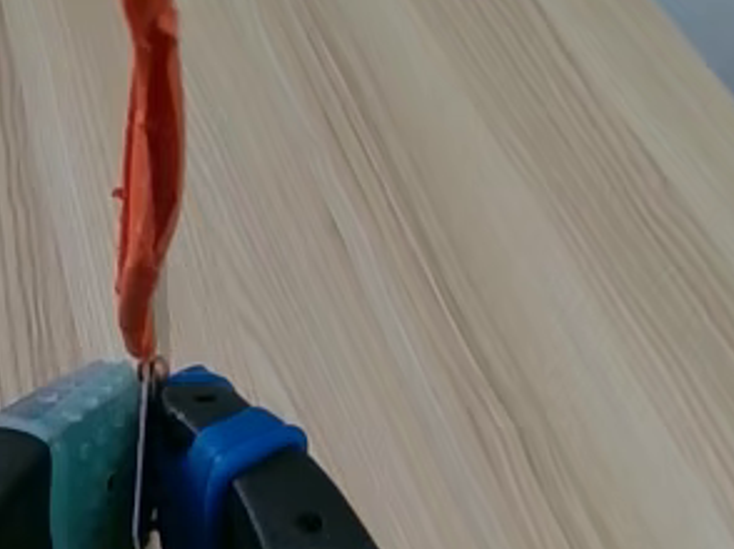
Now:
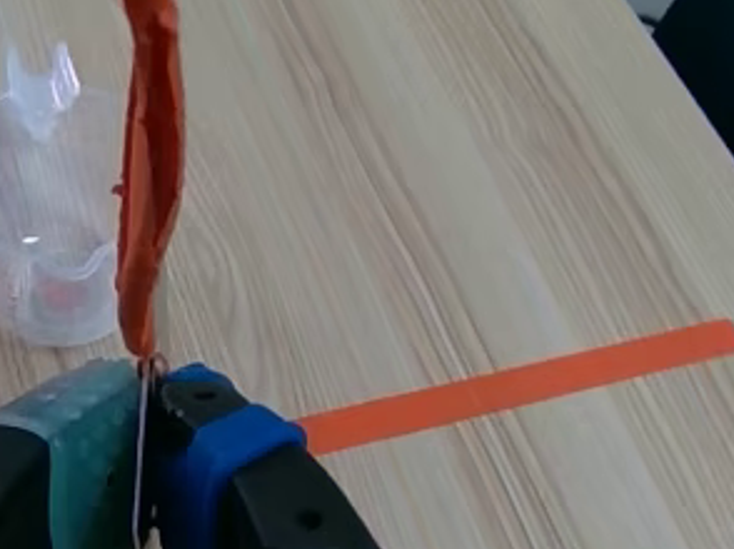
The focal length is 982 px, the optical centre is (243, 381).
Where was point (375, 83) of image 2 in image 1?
[582, 430]
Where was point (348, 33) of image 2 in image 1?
[540, 358]
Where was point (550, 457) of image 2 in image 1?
out of view
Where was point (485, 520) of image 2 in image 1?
out of view
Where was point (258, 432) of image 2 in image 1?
on the gripper
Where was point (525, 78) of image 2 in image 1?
out of view
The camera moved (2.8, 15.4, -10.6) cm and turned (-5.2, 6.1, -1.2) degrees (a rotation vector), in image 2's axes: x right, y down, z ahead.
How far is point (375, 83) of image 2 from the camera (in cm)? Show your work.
In image 1: (582, 430)
Lens distortion: small
Without the rotation = (582, 430) rotated by (5.2, -6.1, 1.2) degrees = (468, 346)
Parallax in y = 346 - 83 = 263 px
Pixels from centre = 346 - 381 = -35 px
Depth = (focal length × move down - pixels from centre × move ahead) / parallax = (982 × 15.4 - (-35) × (-10.6)) / 263 = (15122.8 - 371) / 263 = 14751.8 / 263 = 56.1 cm
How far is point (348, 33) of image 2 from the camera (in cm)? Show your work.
In image 1: (540, 358)
Lens distortion: small
Without the rotation = (540, 358) rotated by (5.2, -6.1, 1.2) degrees = (432, 275)
Parallax in y = 275 - 33 = 242 px
Pixels from centre = 275 - 381 = -106 px
Depth = (focal length × move down - pixels from centre × move ahead) / parallax = (982 × 15.4 - (-106) × (-10.6)) / 242 = (15122.8 - 1123.6) / 242 = 13999.2 / 242 = 57.8 cm
